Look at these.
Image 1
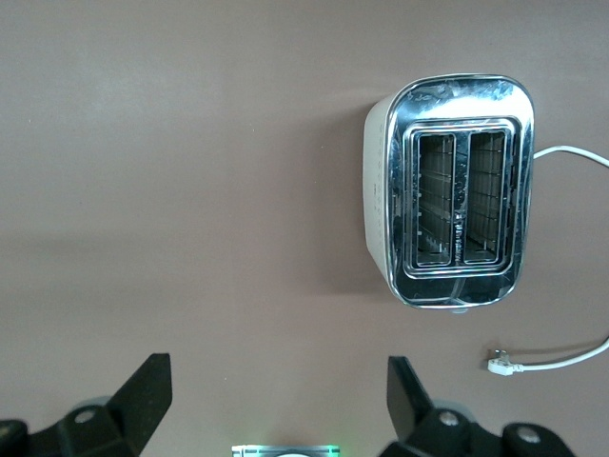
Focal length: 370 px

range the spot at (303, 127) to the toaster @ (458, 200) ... 25.8 cm.
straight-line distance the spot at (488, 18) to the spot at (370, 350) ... 53.6 cm.
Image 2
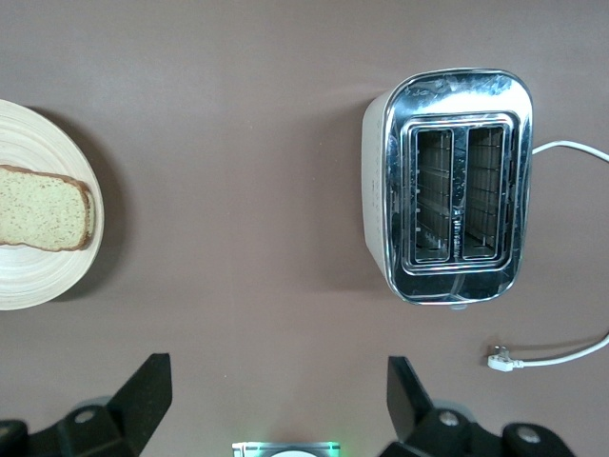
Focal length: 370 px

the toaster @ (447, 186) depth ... 39.0 cm.
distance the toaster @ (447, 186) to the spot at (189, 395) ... 55.4 cm.
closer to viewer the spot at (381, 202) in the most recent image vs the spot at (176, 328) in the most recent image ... The spot at (381, 202) in the most recent image.
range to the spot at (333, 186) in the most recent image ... 56.2 cm.
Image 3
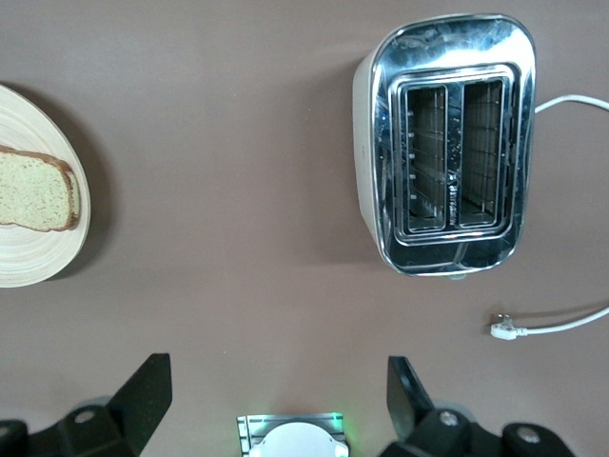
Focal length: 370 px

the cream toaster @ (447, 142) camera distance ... 35.0 cm.
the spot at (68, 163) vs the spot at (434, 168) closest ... The spot at (434, 168).
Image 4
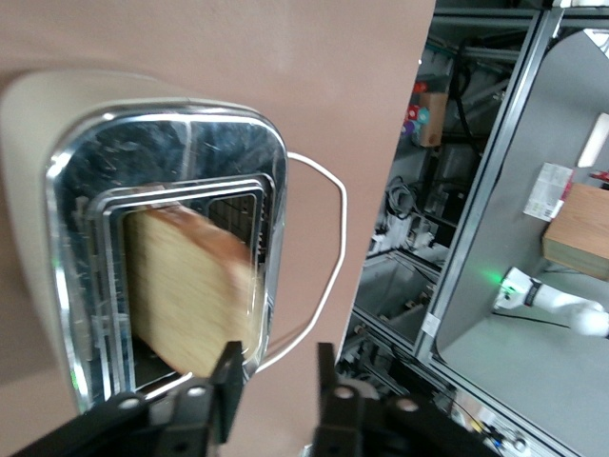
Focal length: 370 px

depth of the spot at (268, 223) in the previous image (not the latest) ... 56.5 cm.
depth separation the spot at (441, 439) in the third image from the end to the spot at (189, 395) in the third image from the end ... 55.0 cm.
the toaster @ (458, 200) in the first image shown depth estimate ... 38.5 cm.
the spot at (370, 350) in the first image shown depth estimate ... 62.7 cm.
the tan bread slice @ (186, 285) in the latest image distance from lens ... 17.7 cm.
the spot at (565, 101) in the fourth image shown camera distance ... 134.2 cm.
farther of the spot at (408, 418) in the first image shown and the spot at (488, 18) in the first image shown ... The spot at (488, 18) in the first image shown.
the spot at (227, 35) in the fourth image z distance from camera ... 38.5 cm.
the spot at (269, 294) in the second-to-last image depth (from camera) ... 60.1 cm.
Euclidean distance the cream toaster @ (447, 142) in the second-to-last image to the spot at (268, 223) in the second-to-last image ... 29.9 cm.
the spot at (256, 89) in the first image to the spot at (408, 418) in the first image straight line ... 50.2 cm.
